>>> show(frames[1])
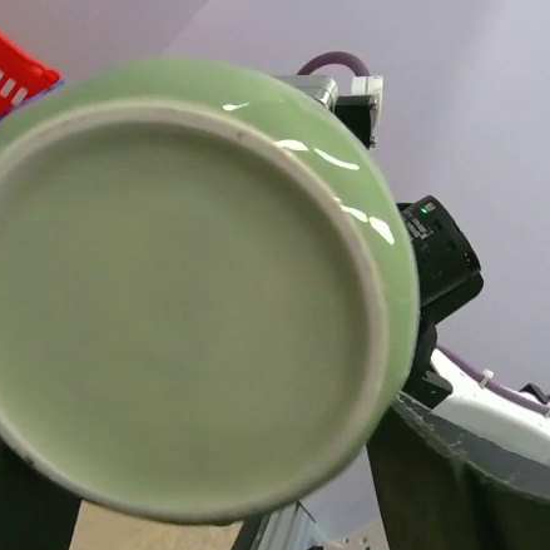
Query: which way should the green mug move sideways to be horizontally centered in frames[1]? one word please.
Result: right
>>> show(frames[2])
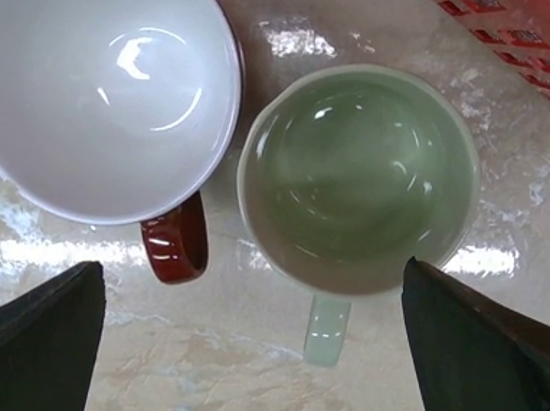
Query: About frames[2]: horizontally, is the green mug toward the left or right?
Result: right
